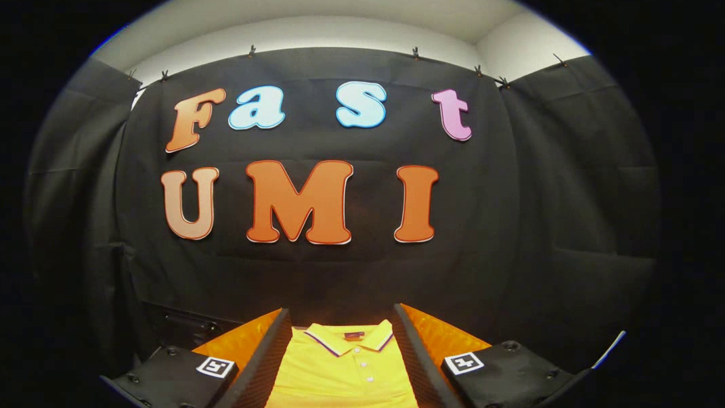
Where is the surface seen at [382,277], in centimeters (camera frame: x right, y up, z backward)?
(7.9, -31.0, -76.2)

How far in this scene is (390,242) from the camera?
769 mm

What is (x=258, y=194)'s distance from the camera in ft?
2.29

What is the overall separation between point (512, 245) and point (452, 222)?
0.42 meters

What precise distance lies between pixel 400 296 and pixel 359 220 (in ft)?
1.25

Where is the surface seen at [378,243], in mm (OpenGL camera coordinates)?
(59, -159, -762)

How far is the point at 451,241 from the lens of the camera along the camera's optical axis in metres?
0.81

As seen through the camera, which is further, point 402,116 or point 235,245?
point 402,116

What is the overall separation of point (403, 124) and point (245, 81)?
2.407ft

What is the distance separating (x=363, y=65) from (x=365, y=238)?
891 mm

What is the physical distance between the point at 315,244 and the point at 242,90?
2.682 feet

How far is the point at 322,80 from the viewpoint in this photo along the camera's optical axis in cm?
77.7

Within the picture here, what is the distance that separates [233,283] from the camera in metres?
0.70

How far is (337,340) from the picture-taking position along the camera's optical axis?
1.075 ft

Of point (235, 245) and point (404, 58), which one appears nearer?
point (235, 245)

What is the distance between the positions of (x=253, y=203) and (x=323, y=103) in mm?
513

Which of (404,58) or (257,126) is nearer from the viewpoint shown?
(257,126)

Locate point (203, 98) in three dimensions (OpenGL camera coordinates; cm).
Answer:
(-70.2, 57.9, -67.3)

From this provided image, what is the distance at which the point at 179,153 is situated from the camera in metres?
0.65

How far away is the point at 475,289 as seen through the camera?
81.3 centimetres

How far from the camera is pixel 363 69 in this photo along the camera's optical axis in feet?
2.68
